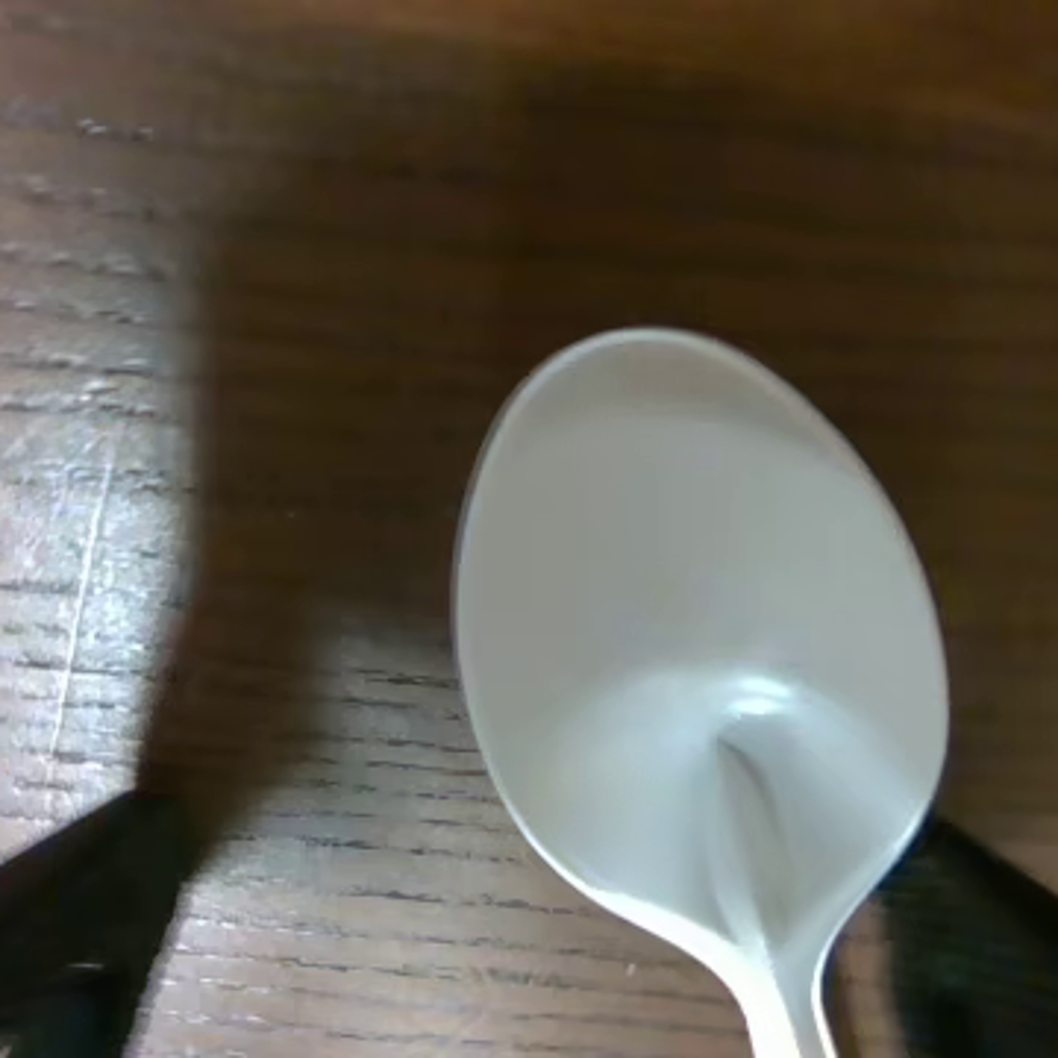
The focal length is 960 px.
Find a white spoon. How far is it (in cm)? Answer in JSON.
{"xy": [700, 665], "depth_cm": 8.2}
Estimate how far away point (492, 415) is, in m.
0.080
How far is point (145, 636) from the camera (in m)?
0.089
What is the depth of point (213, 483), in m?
0.083
